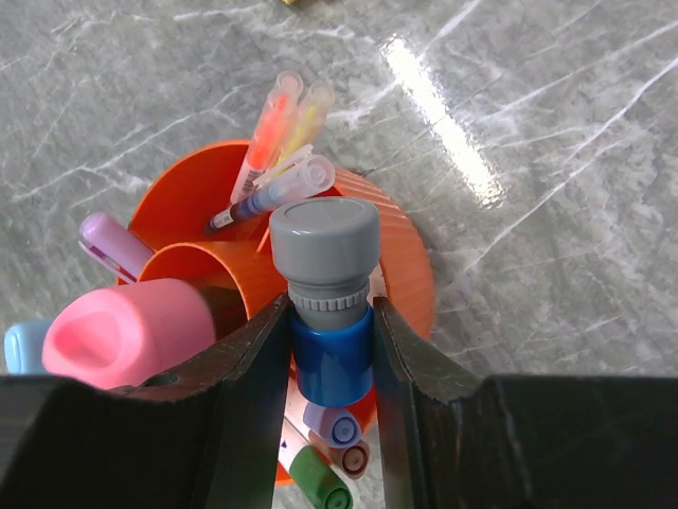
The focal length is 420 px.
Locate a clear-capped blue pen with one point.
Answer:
(278, 193)

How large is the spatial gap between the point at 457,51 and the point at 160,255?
191 millimetres

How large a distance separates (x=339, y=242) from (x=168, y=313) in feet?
0.213

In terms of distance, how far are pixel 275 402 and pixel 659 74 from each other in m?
0.226

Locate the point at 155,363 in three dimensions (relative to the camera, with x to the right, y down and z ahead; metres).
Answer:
(-0.058, 0.033, 0.125)

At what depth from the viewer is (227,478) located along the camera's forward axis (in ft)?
0.227

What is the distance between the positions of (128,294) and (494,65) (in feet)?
0.693

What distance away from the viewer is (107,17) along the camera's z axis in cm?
34.5

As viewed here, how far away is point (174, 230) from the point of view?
218 millimetres

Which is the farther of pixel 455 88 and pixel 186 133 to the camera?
pixel 186 133

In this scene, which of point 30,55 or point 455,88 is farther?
point 30,55

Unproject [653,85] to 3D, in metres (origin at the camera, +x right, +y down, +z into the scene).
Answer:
(0.147, -0.080, 0.198)

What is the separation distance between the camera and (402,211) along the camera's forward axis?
23.1 centimetres

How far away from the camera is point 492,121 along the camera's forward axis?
22.7 cm

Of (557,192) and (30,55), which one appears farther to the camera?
(30,55)

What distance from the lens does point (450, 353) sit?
0.777ft

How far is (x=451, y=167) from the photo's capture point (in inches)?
9.27

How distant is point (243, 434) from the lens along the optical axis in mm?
73
